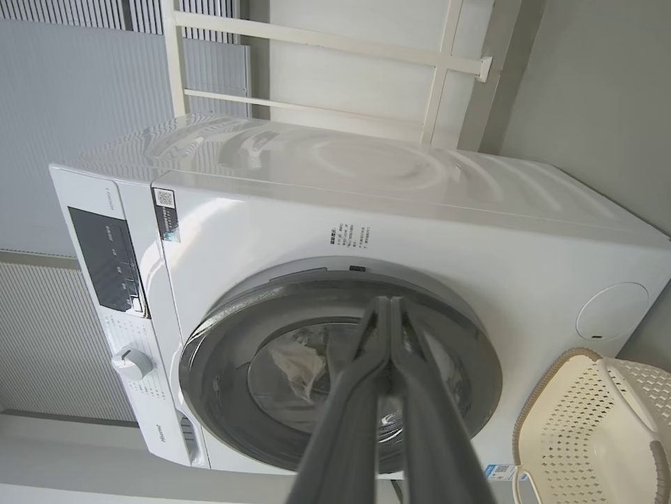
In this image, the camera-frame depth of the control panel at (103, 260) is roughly 18.5 inches.
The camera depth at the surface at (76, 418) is 80.5 inches.
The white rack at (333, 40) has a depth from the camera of 38.0 inches.
